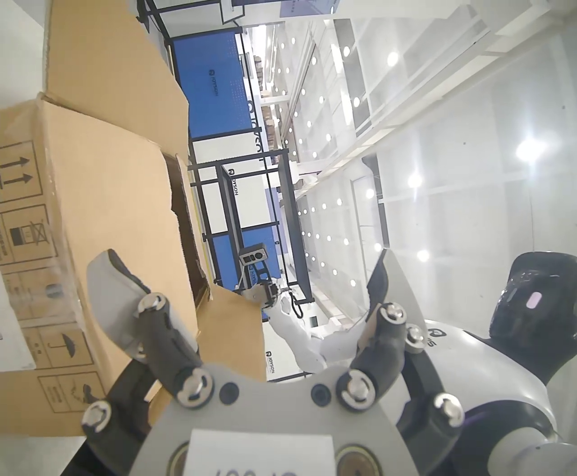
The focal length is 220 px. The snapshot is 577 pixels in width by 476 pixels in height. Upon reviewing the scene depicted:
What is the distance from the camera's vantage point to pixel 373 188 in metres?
5.136

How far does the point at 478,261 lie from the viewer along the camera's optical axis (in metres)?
3.600

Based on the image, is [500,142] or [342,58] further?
[342,58]

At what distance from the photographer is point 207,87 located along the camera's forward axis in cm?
292.7

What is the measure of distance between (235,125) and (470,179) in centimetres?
399.6

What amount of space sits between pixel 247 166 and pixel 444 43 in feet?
12.064

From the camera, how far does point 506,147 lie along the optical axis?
3122 millimetres

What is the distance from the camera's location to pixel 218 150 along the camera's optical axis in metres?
3.061

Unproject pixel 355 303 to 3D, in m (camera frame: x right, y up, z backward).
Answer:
(2.275, -1.765, -6.126)

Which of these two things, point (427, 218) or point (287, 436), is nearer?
point (287, 436)

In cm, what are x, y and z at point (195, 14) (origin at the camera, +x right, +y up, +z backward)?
(-103.0, 292.7, -256.1)

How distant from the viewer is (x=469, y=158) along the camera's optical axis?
3.472 meters

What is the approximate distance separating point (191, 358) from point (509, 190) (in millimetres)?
4861

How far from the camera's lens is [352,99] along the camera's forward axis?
4.688 meters

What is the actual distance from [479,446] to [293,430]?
433 mm

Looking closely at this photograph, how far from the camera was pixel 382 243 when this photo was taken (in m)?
5.197
